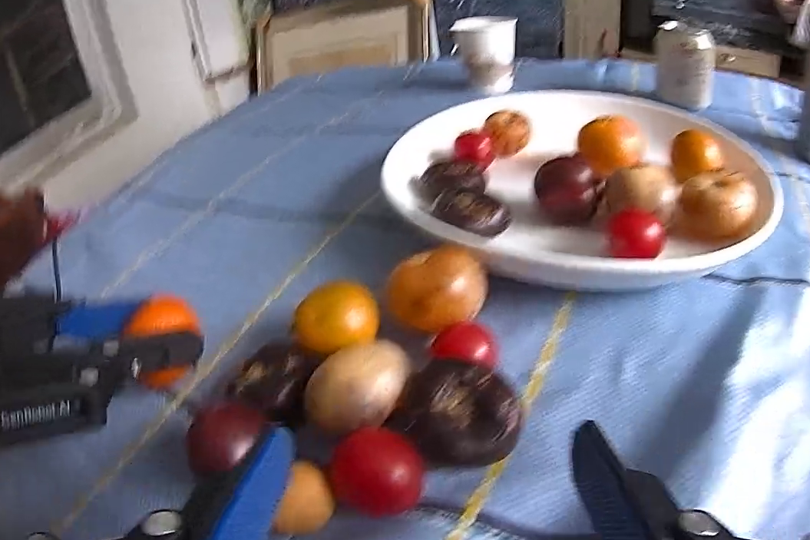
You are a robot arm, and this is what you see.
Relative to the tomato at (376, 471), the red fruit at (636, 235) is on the right in the image.
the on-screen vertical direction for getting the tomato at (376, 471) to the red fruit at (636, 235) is up
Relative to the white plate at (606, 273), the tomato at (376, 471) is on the left in the image.
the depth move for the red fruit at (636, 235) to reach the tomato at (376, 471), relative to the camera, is closer
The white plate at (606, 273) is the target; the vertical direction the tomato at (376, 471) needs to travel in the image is up.
